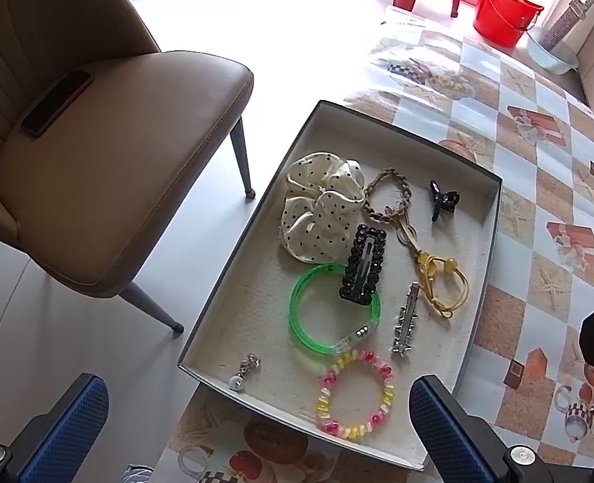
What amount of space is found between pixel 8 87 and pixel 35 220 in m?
0.339

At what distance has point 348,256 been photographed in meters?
0.321

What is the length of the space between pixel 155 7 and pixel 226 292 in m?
1.766

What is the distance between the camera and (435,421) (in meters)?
0.090

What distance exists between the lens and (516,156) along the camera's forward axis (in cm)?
40.0

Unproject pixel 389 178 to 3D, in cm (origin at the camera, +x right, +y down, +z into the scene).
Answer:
(9.5, -6.5, 36.3)

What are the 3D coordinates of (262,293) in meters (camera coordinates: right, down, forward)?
(-0.029, 0.045, 0.311)

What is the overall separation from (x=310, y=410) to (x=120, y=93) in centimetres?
60.3

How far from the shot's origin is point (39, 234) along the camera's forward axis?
1.508 ft

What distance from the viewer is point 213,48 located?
1281mm

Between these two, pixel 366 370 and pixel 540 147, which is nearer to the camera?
pixel 366 370

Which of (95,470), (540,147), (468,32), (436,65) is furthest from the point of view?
(468,32)

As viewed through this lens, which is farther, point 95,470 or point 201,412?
point 95,470

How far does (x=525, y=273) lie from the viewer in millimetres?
337

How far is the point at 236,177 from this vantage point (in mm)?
1033

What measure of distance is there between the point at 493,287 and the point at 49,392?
102.6cm

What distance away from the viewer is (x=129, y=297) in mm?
568
